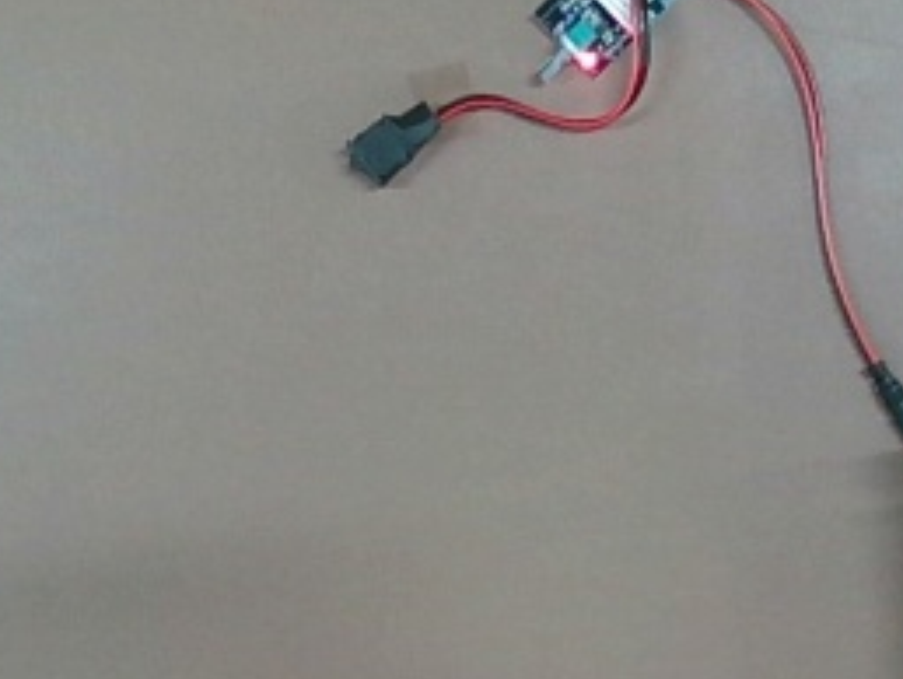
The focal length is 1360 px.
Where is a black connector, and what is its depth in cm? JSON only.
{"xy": [386, 141], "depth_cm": 54.2}
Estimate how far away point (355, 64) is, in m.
0.549
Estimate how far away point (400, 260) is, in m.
0.560
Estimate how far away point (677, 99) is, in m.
0.546
